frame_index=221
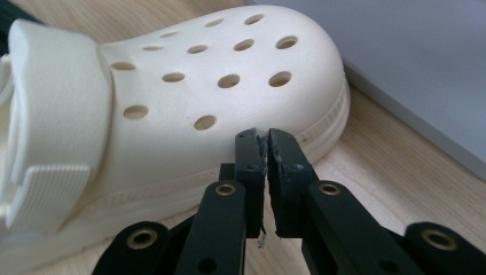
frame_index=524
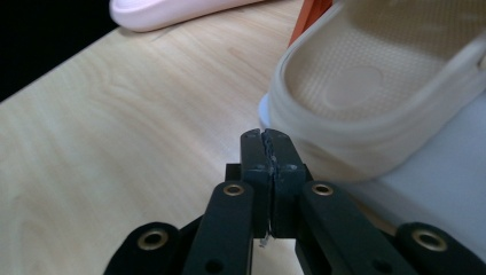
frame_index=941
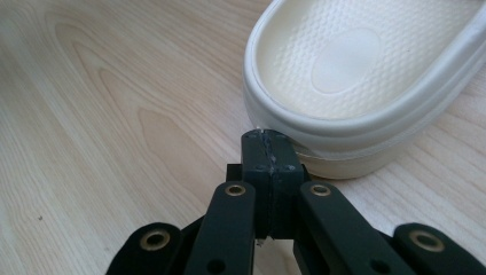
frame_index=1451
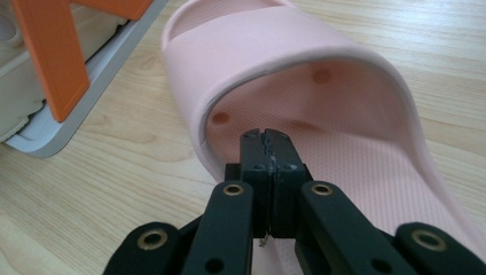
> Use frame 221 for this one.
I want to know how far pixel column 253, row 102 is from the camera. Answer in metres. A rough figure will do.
0.09
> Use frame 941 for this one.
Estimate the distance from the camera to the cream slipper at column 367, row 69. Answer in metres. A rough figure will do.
0.11
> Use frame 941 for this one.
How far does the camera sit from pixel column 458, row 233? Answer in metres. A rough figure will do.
0.11
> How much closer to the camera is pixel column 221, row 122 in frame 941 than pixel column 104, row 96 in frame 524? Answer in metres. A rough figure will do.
0.10
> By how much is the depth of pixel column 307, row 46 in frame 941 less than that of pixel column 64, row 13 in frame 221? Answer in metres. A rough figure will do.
0.13
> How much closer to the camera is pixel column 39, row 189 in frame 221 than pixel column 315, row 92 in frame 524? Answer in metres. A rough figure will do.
0.07
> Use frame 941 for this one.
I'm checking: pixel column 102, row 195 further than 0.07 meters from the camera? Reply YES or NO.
YES
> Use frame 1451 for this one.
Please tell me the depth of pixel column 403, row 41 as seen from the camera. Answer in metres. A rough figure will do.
0.17
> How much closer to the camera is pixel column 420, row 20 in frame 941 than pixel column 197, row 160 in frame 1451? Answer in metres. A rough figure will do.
0.05
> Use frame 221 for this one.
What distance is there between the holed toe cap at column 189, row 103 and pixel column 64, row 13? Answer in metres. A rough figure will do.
0.27
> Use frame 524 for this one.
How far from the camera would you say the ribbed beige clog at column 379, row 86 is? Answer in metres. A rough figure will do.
0.14
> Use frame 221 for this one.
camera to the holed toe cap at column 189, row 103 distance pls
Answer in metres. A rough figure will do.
0.09
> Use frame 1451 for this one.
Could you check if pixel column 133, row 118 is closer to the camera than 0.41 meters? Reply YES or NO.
YES
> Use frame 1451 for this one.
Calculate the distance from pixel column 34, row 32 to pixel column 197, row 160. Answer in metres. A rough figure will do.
0.13
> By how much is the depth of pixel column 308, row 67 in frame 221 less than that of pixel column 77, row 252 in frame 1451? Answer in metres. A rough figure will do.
0.06
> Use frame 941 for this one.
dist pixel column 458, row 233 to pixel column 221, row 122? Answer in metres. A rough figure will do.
0.13
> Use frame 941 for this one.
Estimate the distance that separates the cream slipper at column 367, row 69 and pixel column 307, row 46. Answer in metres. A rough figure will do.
0.03
